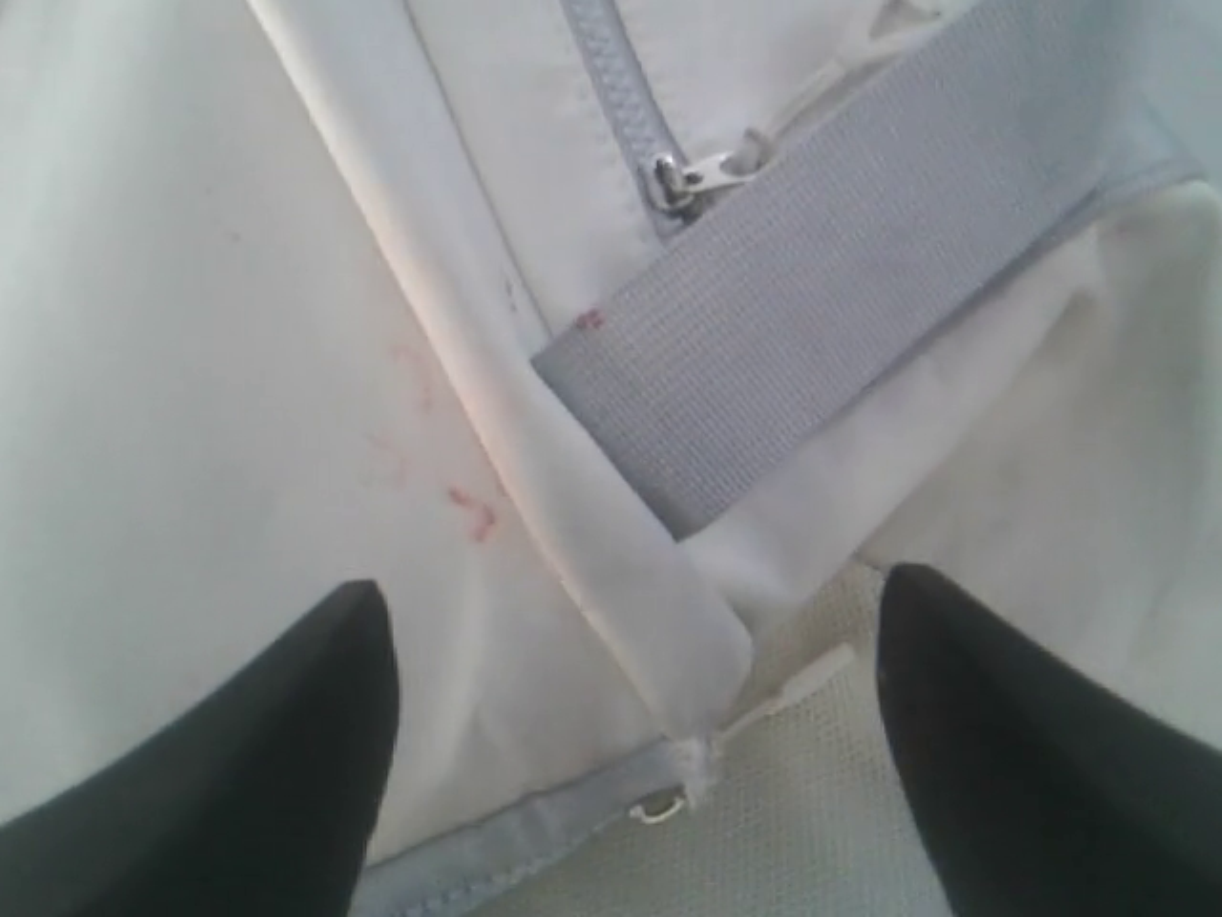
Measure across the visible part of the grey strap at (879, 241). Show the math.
Actual span ≈ 3.7 cm
Edges: (804, 136), (939, 326)
Span in the image = √((939 - 804)² + (326 - 136)²) = 233 px
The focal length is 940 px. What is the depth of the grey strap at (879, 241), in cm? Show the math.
Distance = focal length × actual span / span in the image = 940 × 3.7 / 233 = 14.9 cm
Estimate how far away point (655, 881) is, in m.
0.20
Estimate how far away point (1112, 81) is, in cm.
15.8
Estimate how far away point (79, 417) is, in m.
0.13
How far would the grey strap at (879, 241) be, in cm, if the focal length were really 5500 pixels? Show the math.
Distance = focal length × actual span / span in the image = 5500 × 3.7 / 233 = 87.3 cm
